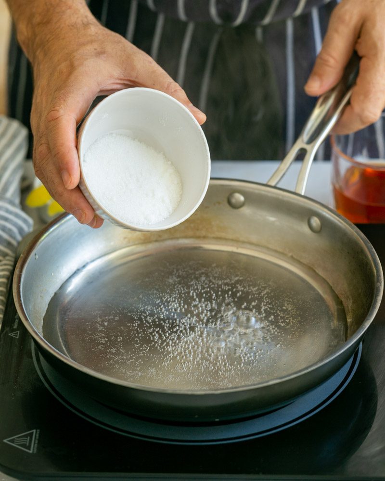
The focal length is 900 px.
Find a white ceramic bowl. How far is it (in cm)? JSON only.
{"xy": [159, 136], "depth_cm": 60.4}
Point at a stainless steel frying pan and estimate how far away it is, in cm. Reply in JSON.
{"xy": [204, 299], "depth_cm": 62.2}
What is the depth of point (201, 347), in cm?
57.4
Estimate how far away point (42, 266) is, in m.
0.631
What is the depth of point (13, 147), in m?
0.780
